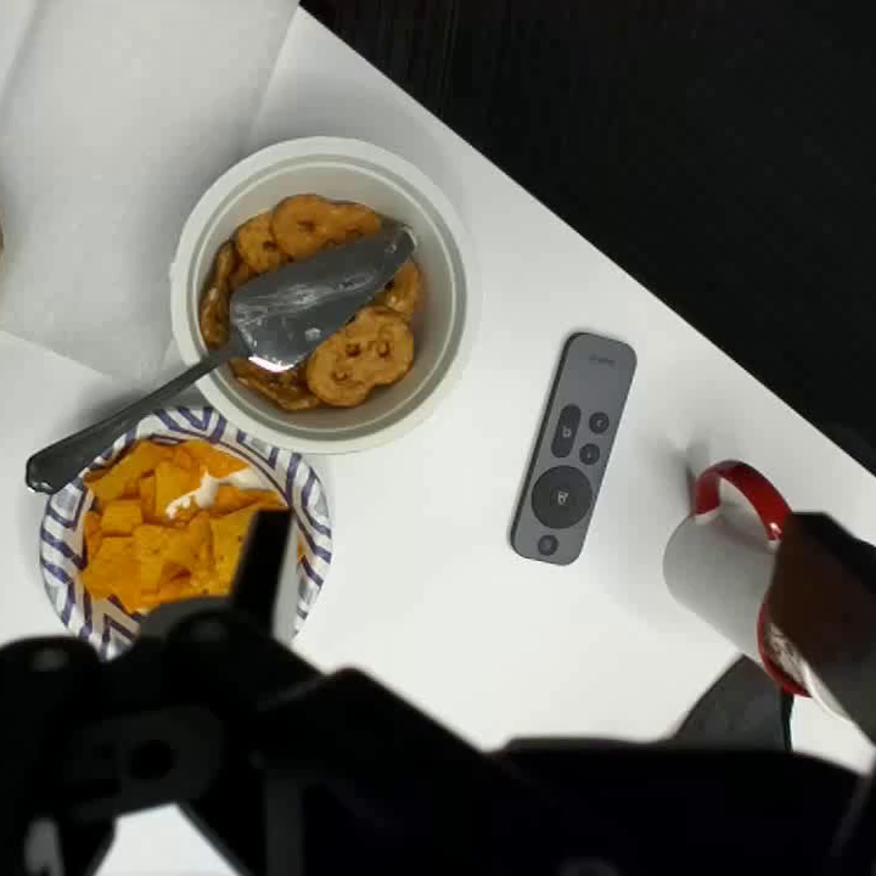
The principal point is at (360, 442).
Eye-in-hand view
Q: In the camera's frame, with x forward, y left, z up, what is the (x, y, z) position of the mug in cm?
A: (53.6, -21.2, -7.5)
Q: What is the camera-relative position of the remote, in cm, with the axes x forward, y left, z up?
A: (55.4, -13.2, -0.6)
